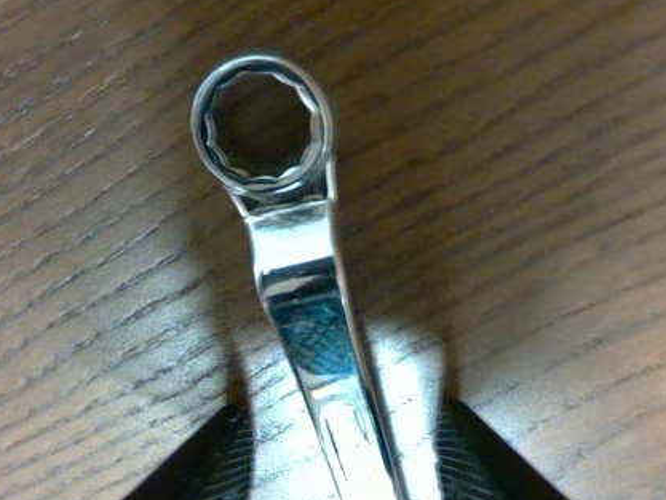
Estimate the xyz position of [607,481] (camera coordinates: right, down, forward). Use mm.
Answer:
(53, 44, 98)

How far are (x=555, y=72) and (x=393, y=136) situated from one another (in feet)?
0.078

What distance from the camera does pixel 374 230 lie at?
80 mm

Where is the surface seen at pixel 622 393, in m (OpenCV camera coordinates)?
(0.051, 0.025, 0.091)

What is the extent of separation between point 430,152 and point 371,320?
0.095ft

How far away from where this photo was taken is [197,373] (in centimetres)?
9.0

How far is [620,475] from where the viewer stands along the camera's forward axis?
97 mm

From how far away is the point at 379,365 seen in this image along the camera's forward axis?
3.50 inches

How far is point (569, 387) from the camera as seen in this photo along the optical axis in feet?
0.296

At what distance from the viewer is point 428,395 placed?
0.298 ft

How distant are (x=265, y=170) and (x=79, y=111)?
0.092ft

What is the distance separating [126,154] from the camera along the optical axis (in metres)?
0.076

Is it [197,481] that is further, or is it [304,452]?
[304,452]

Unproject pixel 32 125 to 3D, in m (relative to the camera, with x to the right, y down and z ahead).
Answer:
(-0.043, -0.018, 0.075)

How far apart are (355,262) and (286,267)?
1.3cm

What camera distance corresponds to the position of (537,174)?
0.251 feet

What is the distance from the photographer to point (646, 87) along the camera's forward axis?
72 mm

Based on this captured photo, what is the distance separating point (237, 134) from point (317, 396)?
0.138ft

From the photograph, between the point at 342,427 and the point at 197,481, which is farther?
the point at 342,427

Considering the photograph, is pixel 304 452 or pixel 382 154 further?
pixel 304 452
